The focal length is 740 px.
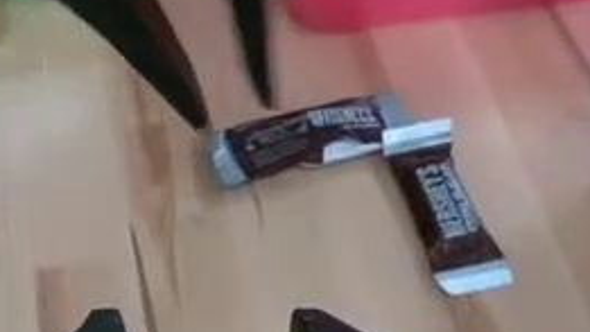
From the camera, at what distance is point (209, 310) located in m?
0.296

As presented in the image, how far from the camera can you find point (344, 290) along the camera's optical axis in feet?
1.011

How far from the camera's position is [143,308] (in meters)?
0.293

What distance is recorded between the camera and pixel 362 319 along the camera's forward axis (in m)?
0.302

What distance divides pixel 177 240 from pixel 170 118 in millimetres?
63

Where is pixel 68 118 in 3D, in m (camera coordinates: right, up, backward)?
(-0.106, 0.023, -0.337)

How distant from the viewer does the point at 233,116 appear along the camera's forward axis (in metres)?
0.347

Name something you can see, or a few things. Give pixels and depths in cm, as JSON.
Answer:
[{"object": "dark mini bar", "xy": [308, 138], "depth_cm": 33.1}]

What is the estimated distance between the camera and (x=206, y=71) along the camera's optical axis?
360 mm

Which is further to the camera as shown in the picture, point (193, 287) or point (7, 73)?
point (7, 73)

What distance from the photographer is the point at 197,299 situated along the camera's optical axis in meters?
0.298

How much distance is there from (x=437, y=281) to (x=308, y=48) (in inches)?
5.16

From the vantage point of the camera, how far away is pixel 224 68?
0.361 m

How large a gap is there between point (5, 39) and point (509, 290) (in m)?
0.262

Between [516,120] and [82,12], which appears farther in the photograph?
[516,120]

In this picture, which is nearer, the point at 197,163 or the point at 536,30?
the point at 197,163

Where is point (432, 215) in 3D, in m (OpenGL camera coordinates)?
(0.056, -0.021, -0.323)
